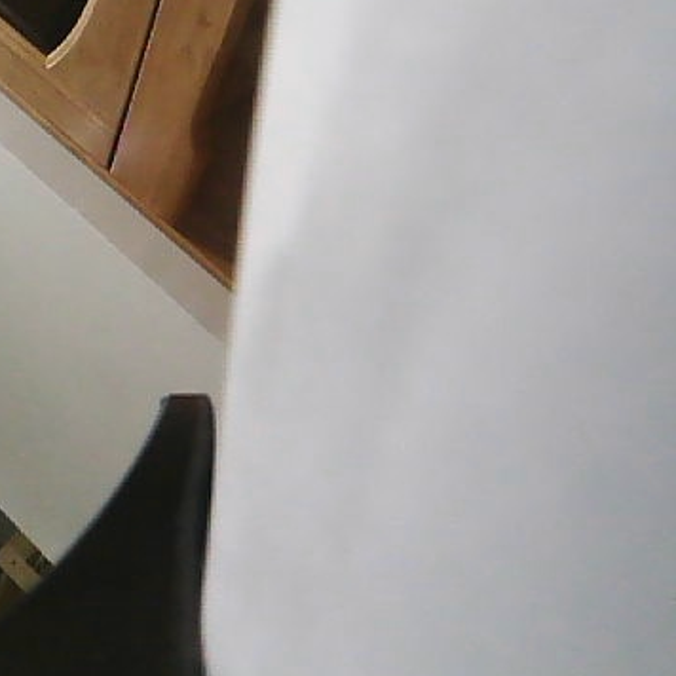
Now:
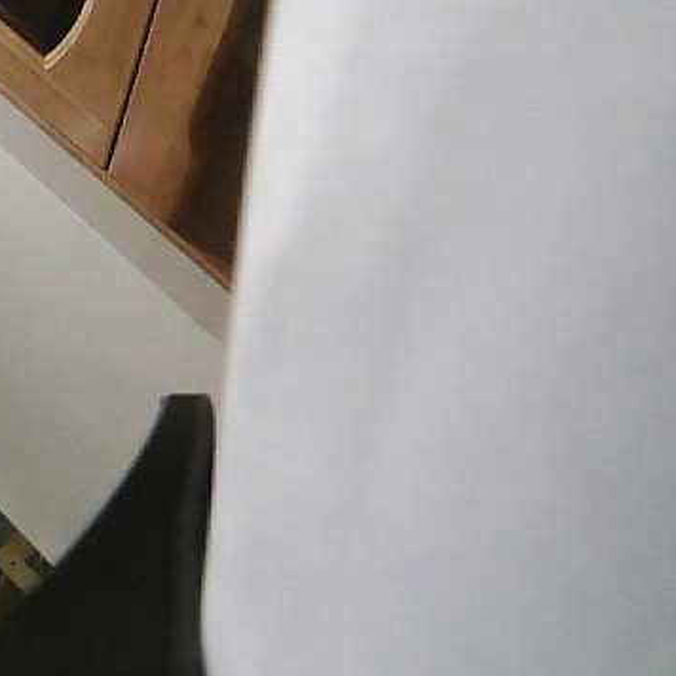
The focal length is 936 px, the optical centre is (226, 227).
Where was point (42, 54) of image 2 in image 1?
[44, 53]
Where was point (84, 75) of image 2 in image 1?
[86, 74]
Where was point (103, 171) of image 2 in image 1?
[105, 171]
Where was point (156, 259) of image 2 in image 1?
[158, 258]
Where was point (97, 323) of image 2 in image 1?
[99, 323]
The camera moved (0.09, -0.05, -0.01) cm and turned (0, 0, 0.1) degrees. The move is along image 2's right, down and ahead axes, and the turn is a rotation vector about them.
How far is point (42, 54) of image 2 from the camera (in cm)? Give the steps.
Same point in image 1: (44, 53)
Lens distortion: small
Corrected for the turn = (44, 53) rotated by (0, 0, -0.1) degrees = (44, 53)
Disparity in x = 44 - 42 = 2 px, too small to triangulate
Depth ≈ 93.2 cm
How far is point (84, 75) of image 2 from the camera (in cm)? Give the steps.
Same point in image 1: (86, 74)
Lens distortion: small
Corrected for the turn = (86, 74) rotated by (0, 0, -0.1) degrees = (86, 74)
Disparity in x = 86 - 84 = 2 px, too small to triangulate
Depth ≈ 90.2 cm
